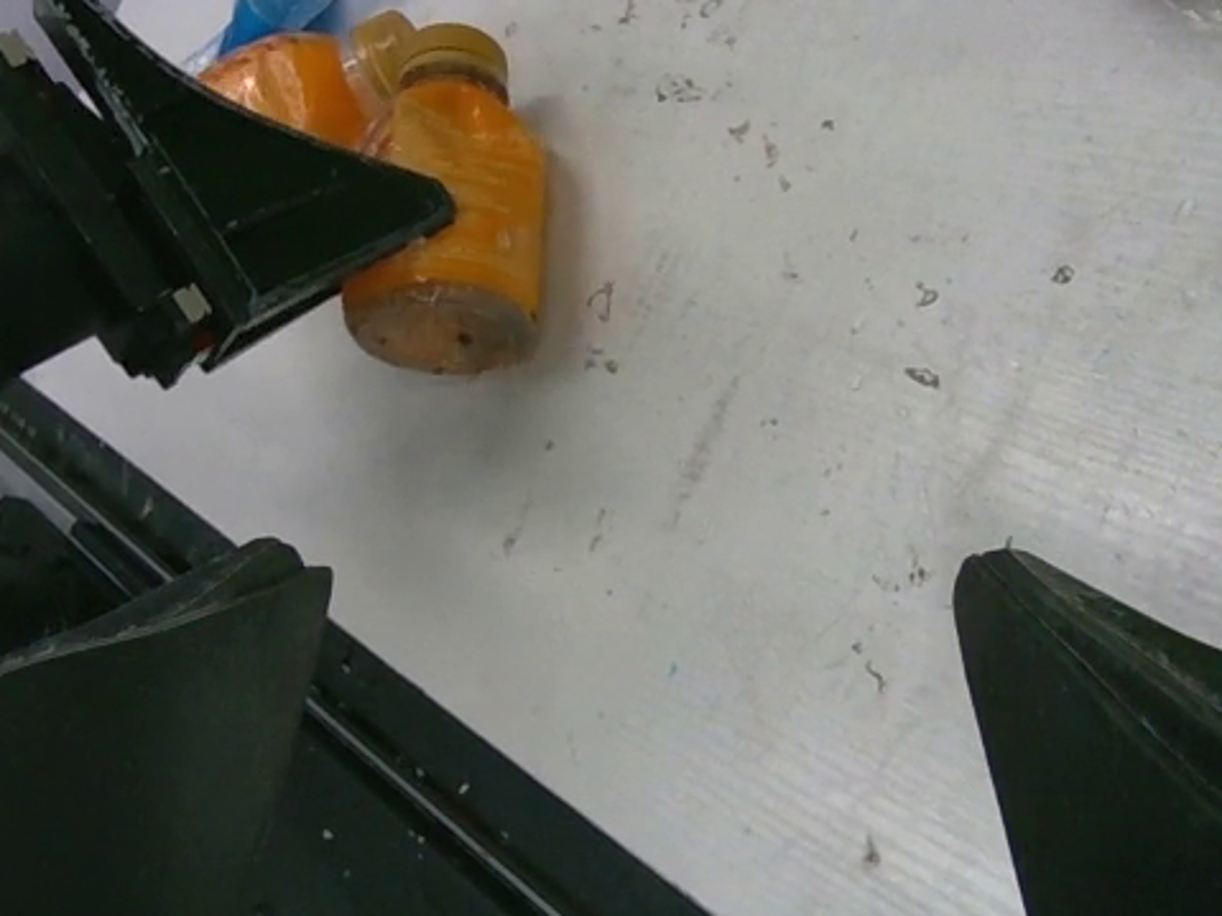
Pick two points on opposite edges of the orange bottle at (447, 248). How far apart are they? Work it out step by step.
Real size ≈ 12.2 cm
Edges: (433, 372), (473, 30)
Size in the image = √((473 - 433)² + (372 - 30)²) = 344 px
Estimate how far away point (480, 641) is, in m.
0.37
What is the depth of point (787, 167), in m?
0.35
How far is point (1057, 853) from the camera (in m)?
0.12
